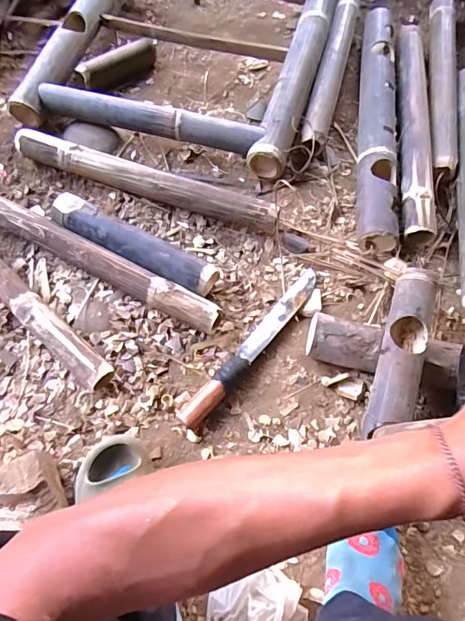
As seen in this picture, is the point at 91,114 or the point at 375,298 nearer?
the point at 375,298

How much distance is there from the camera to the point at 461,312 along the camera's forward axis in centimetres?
73.3

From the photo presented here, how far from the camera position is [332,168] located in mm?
862

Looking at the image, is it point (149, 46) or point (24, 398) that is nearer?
point (24, 398)

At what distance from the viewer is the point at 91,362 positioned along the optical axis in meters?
0.647

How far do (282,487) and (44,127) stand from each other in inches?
37.92

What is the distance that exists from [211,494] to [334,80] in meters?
0.922

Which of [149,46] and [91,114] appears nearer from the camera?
[91,114]

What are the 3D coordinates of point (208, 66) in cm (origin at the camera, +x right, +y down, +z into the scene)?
(-5.8, -58.1, 100.4)

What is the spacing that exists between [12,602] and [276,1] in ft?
4.312

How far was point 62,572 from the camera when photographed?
203 millimetres

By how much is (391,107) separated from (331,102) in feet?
0.427

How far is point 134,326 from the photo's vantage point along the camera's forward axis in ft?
2.338

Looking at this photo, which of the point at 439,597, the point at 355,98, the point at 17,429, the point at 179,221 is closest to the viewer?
the point at 439,597

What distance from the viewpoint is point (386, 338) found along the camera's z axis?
633mm

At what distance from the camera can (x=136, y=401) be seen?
668 mm

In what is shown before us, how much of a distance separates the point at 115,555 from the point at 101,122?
0.885m

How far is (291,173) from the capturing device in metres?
0.853

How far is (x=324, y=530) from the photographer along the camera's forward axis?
0.210 metres

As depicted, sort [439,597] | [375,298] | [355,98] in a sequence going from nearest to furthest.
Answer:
[439,597]
[375,298]
[355,98]

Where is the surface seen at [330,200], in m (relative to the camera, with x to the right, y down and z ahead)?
(0.192, -0.214, 0.825)

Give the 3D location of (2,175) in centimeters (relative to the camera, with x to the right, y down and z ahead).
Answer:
(-47.4, -27.7, 86.7)

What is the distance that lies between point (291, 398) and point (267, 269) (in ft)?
0.780
